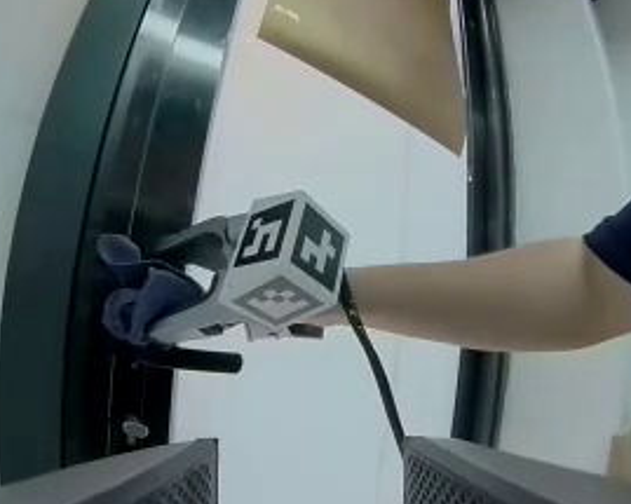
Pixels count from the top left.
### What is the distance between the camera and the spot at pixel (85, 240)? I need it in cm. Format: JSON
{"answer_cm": 31.3}

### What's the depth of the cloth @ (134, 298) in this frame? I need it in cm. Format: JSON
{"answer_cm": 30.6}

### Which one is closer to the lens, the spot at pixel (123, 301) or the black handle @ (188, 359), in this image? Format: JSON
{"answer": "spot at pixel (123, 301)"}

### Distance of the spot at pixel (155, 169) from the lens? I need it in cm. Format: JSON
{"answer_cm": 38.4}

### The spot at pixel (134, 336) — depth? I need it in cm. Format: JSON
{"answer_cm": 30.0}

